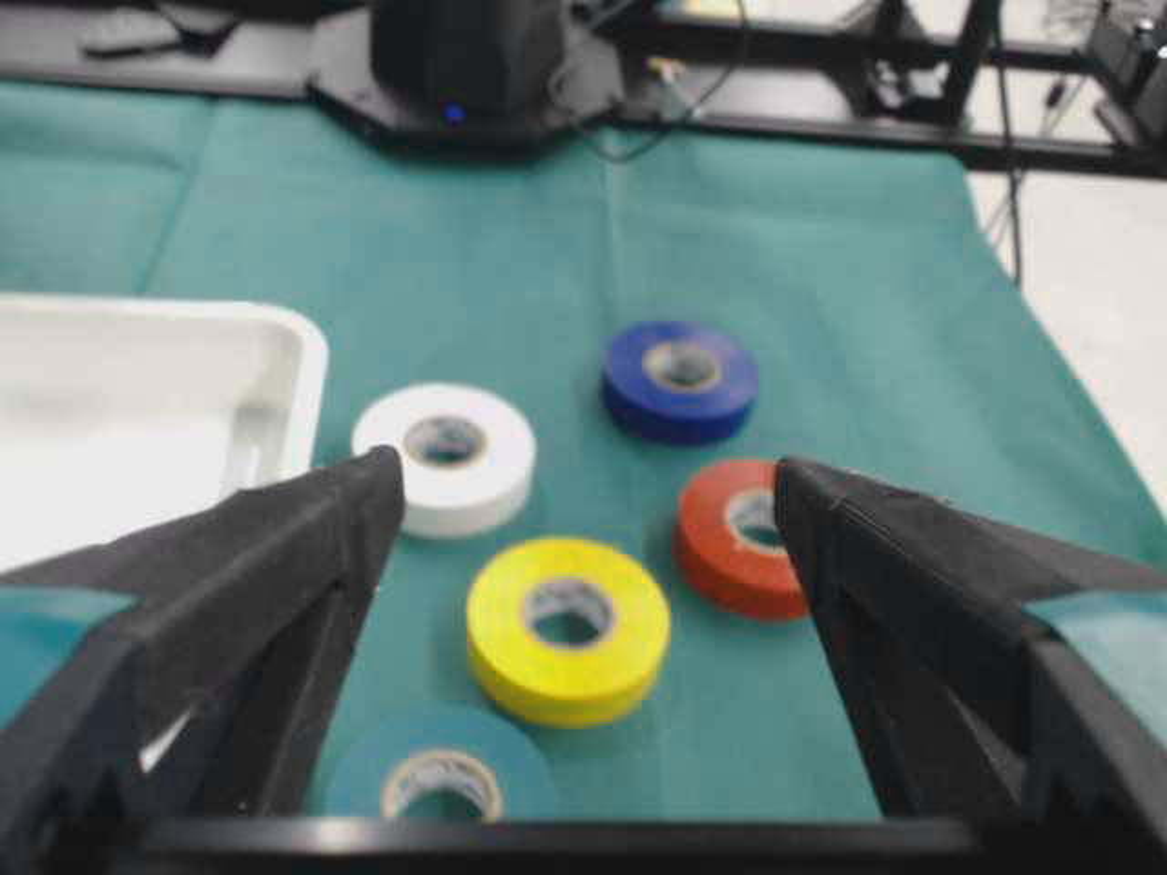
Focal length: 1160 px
estimated depth of the red roll at (732,555) - 45.9 cm
the red roll at (732,555) distance from the yellow roll at (557,684) - 9.6 cm
width of the yellow roll at (557,684) - 7.3 cm
the white roll at (464,445) camera distance - 50.6 cm
